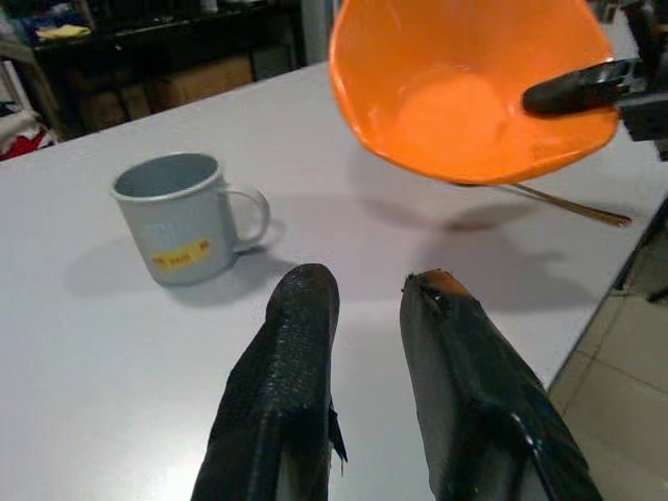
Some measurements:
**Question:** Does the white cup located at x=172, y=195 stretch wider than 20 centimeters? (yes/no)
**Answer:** No.

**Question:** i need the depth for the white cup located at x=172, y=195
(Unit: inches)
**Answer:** Maybe 11.1 inches.

